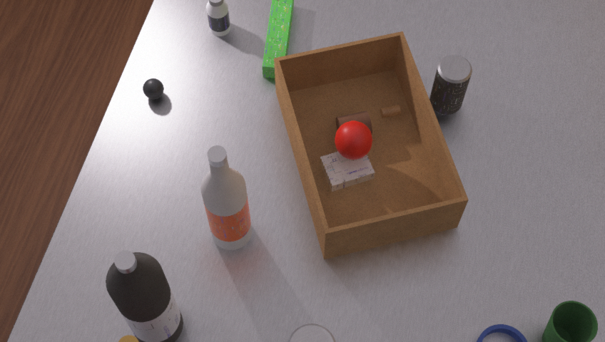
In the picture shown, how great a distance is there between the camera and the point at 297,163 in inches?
62.72

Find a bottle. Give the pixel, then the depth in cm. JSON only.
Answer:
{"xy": [225, 201], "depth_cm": 135.2}

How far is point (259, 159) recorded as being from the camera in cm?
161.3

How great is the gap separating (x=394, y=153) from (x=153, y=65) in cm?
53.8

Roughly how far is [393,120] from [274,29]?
0.317 metres

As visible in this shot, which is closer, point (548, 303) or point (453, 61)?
point (548, 303)

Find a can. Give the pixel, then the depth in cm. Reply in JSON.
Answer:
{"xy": [450, 84], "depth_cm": 156.1}

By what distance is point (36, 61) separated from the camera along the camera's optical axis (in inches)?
99.69

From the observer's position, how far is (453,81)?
61.20 inches

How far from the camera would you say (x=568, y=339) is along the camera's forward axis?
1440 mm

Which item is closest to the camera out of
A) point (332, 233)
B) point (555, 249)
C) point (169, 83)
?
point (332, 233)

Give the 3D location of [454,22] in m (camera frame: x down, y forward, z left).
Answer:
(-0.321, 1.770, -0.327)

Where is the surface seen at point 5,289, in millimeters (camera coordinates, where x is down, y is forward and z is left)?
(317, 2187, 792)

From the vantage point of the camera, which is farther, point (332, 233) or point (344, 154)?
point (344, 154)

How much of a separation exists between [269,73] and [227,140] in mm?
170

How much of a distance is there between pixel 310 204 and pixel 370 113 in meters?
0.255

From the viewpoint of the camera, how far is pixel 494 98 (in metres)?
1.679

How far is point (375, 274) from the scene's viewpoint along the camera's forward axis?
4.923 ft

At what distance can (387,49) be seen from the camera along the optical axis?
163.7cm
